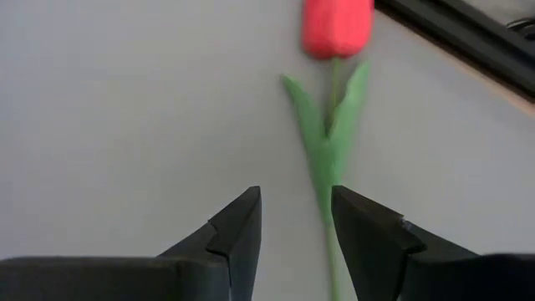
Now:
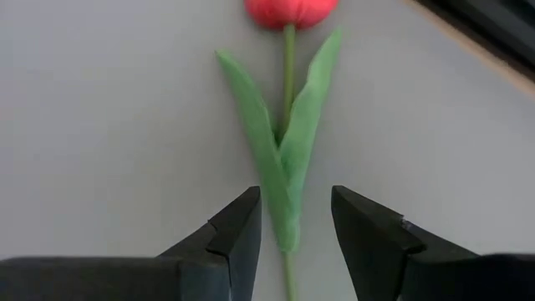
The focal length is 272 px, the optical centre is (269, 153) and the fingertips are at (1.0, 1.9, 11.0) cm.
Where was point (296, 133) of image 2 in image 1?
[339, 131]
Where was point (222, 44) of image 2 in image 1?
[283, 70]
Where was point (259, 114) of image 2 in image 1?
[313, 116]
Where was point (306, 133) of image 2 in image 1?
[346, 132]
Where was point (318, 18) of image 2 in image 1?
[355, 52]
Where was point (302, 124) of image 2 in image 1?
[343, 125]
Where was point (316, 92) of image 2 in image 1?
[352, 103]
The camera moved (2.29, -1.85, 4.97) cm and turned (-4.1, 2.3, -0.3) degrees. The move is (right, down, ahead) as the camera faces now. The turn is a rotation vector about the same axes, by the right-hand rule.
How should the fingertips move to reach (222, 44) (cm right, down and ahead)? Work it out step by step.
In image 1: (283, 70)
Lens distortion: small
With the camera's turn undone = (283, 70) rotated by (4.1, -2.3, 0.3) degrees = (273, 48)
Shift in x = 273 − 222 = 51 px
Pixels from centre = 273 − 269 = 4 px
Depth = (focal length × move right − pixels from centre × move ahead) ÷ shift = (272 × 2.29 − 4 × 4.97) ÷ 51 = (622.88 − 19.88) ÷ 51 = 603 ÷ 51 = 11.8 cm
Right of the camera = (x − centre x) × depth ÷ focal length = (222 − 269) × 11.8 ÷ 272 = -2.0 cm
Down from the camera = (y − centre y) × depth ÷ focal length = (44 − 153) × 11.8 ÷ 272 = -4.7 cm
Offset = (right, down, depth) − fingertips = (-2.0, -4.7, 11.8) − (1.0, 1.9, 11.0) = (-3.0, -6.6, 0.8) cm
Would the fingertips close on that exact spot? no
